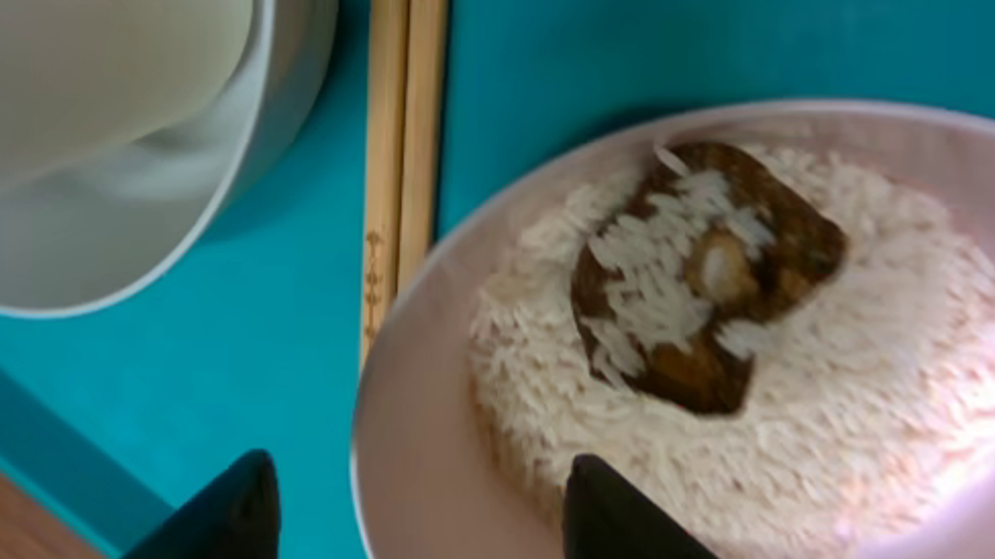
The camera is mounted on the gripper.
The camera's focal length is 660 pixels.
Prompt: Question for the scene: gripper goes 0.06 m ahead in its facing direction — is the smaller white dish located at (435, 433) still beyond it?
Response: no

